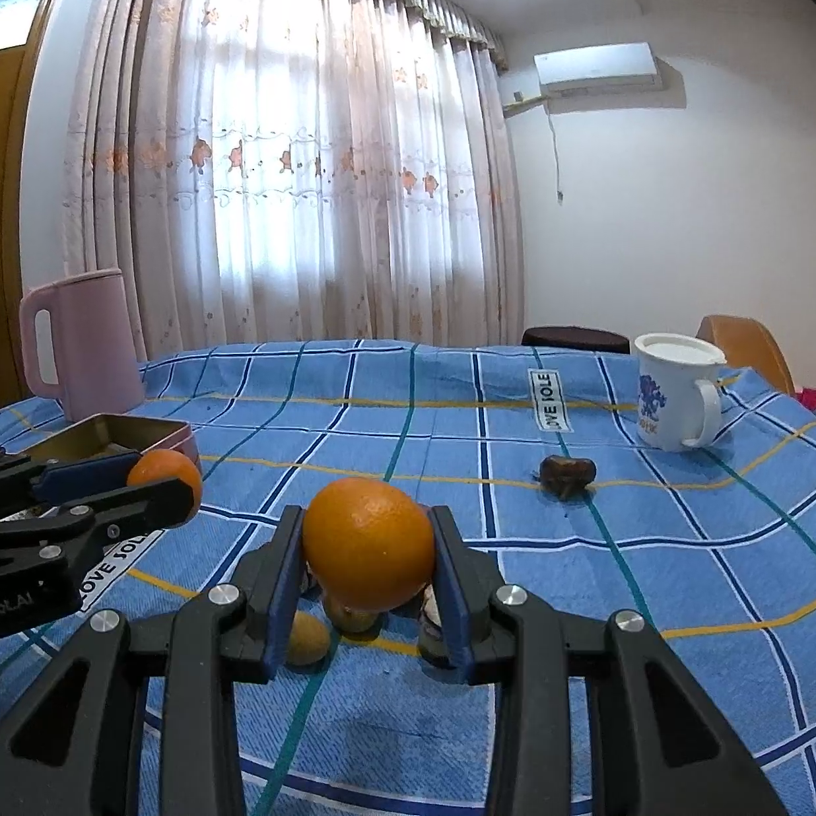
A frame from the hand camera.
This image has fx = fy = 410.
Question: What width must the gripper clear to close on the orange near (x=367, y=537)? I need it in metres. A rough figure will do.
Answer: I'd put it at 0.03 metres.

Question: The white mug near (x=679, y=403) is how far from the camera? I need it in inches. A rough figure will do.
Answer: Estimated at 11 inches.

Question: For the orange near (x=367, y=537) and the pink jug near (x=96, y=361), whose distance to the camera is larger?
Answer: That would be the pink jug.

